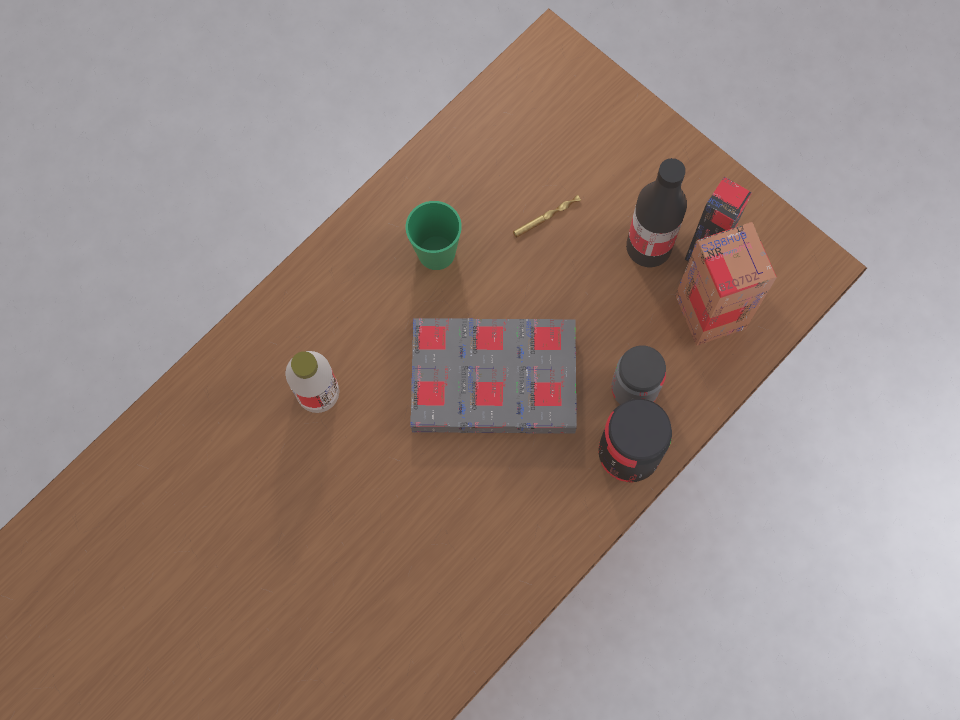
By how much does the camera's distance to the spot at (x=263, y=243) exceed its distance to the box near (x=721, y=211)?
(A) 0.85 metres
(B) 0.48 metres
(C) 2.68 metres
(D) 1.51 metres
(A) 0.85 metres
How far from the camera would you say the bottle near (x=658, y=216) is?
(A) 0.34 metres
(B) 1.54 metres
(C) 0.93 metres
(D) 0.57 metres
(B) 1.54 metres
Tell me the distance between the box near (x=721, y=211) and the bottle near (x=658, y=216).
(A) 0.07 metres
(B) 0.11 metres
(A) 0.07 metres
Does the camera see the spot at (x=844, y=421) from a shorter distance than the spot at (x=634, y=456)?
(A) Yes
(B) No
(B) No
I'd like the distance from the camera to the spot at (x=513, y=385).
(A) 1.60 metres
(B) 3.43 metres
(A) 1.60 metres
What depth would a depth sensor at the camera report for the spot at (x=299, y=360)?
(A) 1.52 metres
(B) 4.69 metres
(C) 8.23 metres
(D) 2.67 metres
(A) 1.52 metres
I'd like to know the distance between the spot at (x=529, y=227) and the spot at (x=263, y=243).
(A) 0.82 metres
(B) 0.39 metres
(A) 0.82 metres
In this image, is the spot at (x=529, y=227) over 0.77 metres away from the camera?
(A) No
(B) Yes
(B) Yes
